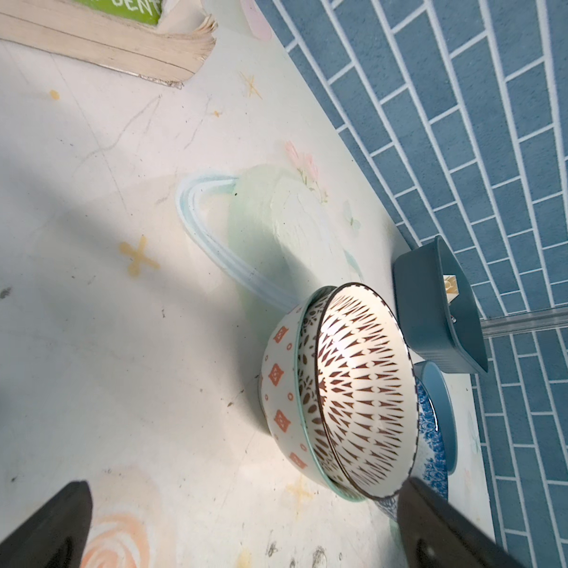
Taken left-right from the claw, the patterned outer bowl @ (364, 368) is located 9 cm to the right.
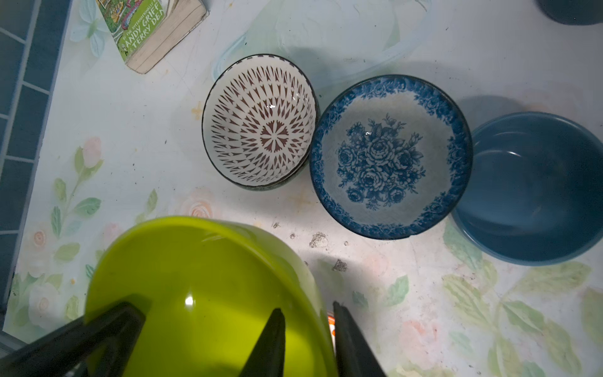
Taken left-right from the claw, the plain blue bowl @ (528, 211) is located 21 cm to the right.
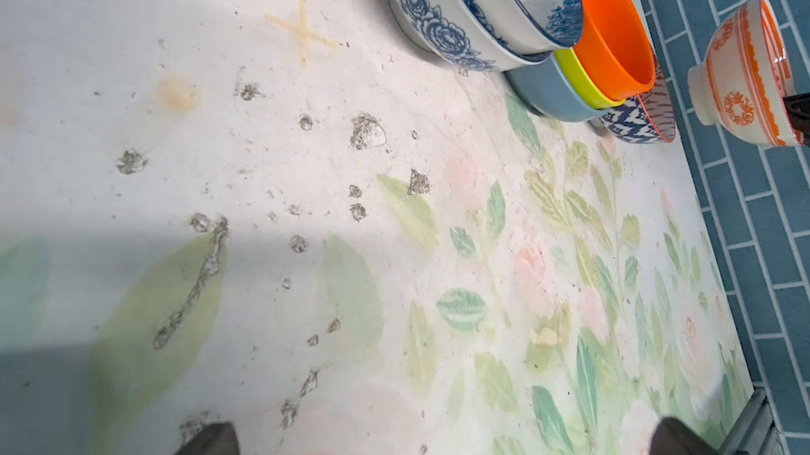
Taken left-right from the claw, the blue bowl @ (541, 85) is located 7 cm to the right.
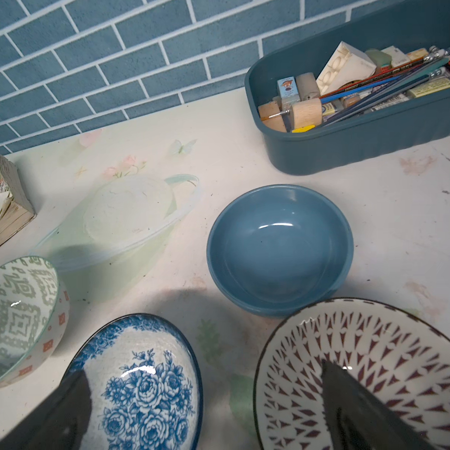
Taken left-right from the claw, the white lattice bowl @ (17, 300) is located 19 cm to the left.
